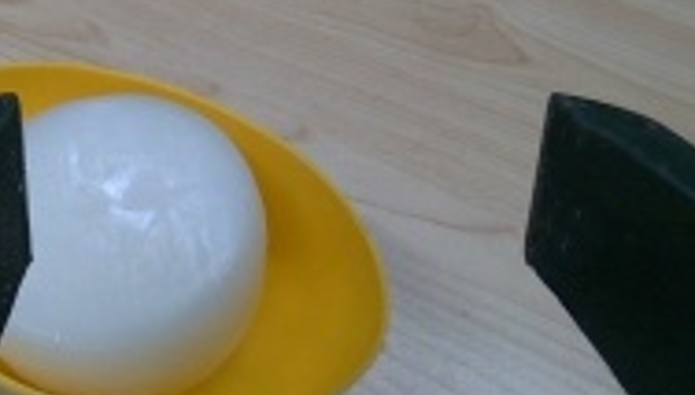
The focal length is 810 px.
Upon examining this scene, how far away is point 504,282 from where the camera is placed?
0.750 feet

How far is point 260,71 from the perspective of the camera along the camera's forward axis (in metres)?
0.261

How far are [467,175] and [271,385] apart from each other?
0.103 m

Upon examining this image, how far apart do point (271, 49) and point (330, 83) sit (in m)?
0.024

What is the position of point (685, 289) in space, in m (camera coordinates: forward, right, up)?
(0.082, 0.031, -0.008)

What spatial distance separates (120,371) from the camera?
150 mm

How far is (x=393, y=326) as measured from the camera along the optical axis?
8.62 inches

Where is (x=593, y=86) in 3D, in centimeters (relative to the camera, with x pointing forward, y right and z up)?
(26.7, 7.6, 3.6)

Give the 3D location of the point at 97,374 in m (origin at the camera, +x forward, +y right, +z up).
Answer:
(0.149, -0.047, -0.033)

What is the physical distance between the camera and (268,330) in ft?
0.584

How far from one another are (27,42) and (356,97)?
114mm

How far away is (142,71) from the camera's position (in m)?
0.258

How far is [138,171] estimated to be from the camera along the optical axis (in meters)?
0.161

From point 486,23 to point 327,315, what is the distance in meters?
0.144

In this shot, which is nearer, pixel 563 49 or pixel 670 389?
pixel 670 389

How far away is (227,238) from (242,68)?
11.4cm

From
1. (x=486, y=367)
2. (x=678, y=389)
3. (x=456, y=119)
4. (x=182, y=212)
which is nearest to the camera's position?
(x=678, y=389)

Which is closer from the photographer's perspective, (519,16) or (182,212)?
(182,212)

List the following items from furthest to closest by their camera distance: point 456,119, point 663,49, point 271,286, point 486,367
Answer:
point 663,49, point 456,119, point 486,367, point 271,286

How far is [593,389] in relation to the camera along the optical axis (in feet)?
0.707

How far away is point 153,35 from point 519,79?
121 mm

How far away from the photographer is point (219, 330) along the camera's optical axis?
0.525ft
